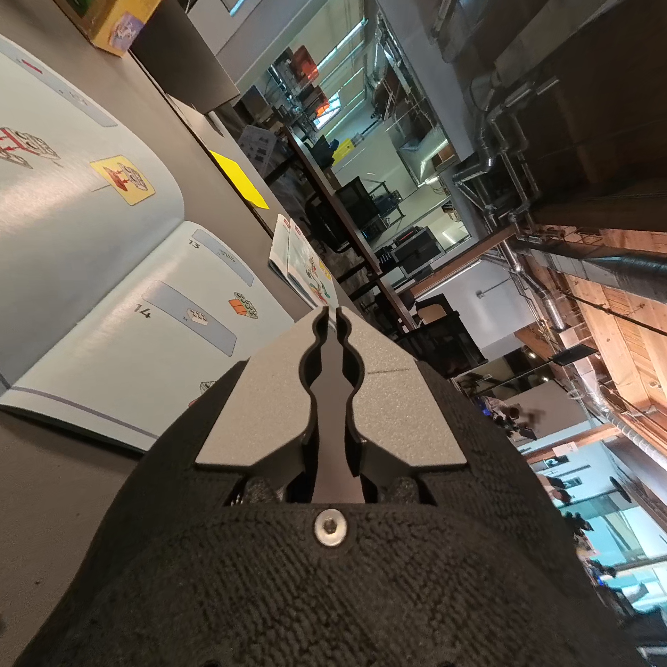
> From the camera, how far is the spot at (281, 42)? Tell me briefly.
About 399.8 centimeters.
> The spot at (150, 215) is further than the spot at (243, 645) by how much? Tell me briefly.
About 12.6 centimeters.
> Which sits in front relative to the camera, the spot at (253, 176) or the spot at (36, 104)? Answer in a sentence.
I'd say the spot at (36, 104).
> which one is more distant the spot at (378, 426) or the open instruction booklet at (108, 270)
Answer in a sentence.
It's the open instruction booklet at (108, 270).
